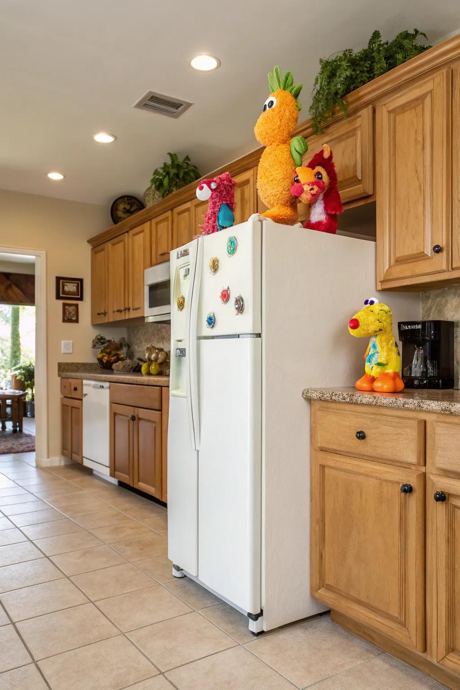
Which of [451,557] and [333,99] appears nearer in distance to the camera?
[451,557]

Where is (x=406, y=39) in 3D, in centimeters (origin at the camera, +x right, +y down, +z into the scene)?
(73, -127, 222)

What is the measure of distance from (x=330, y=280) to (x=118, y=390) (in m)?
2.22

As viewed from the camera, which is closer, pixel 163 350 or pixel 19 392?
pixel 163 350

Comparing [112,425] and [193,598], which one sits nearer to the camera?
[193,598]

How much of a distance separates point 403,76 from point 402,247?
671 mm

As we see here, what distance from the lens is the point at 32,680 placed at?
5.51 feet

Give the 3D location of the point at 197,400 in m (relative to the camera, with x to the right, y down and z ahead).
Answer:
(-0.14, 0.24, 2.26)

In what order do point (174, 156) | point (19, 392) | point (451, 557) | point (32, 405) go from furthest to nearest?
point (32, 405)
point (19, 392)
point (174, 156)
point (451, 557)

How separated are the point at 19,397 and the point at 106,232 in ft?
11.6

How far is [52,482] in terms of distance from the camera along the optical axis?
4.32m

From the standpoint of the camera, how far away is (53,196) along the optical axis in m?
4.97

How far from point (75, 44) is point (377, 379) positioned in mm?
2113

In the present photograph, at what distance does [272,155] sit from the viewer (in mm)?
2314

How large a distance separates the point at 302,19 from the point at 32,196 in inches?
130

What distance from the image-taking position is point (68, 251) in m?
5.10

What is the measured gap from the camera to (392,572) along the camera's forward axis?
5.66 feet

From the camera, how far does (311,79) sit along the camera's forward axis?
9.43 ft

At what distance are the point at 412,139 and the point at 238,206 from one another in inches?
51.3

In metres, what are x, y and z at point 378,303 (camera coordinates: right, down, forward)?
(0.56, -0.16, 2.03)

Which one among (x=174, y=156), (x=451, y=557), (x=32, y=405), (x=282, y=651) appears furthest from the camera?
(x=32, y=405)

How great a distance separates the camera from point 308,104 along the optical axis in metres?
3.14

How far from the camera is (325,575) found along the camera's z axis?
2.00 meters
